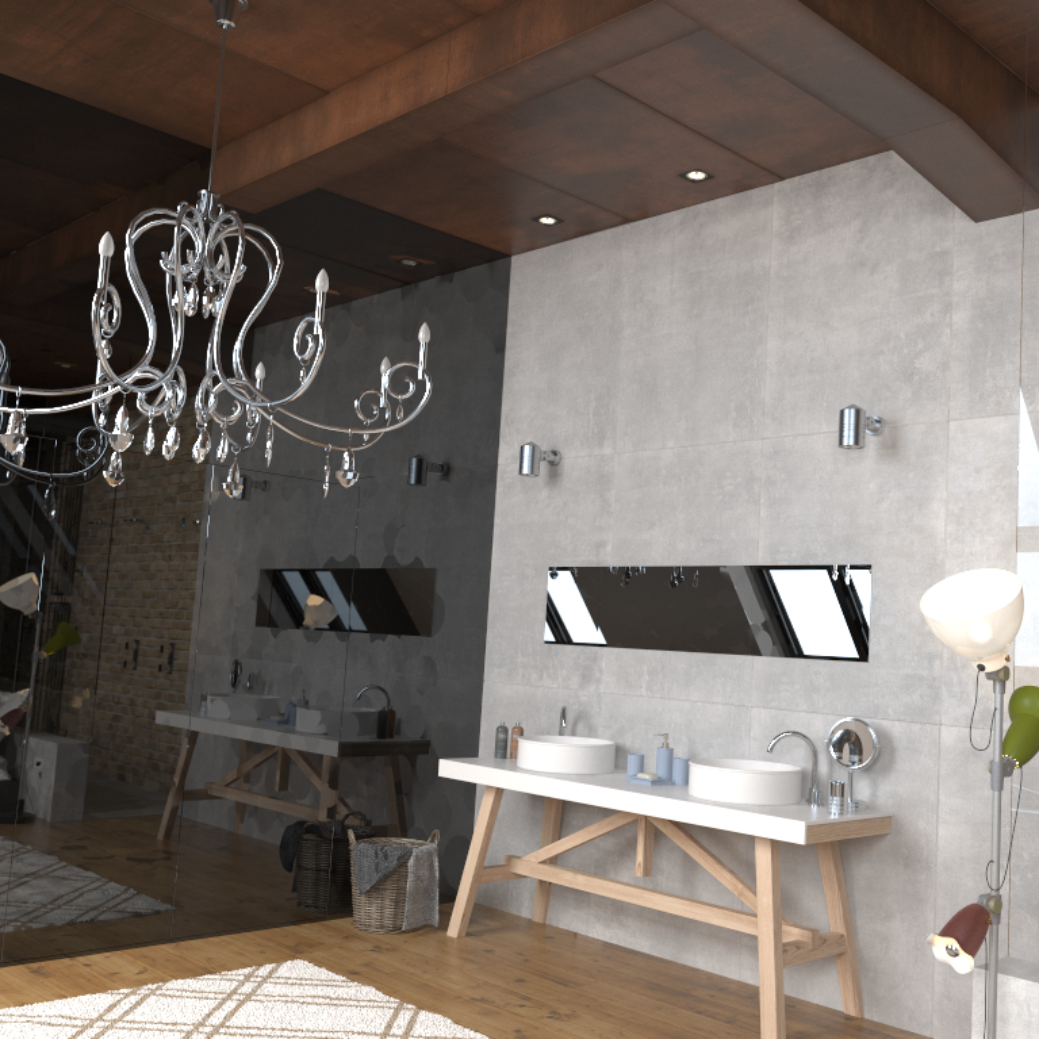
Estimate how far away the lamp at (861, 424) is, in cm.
463.9
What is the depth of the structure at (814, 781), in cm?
463.3
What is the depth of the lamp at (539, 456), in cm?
591.6
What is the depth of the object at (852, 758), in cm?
450.1
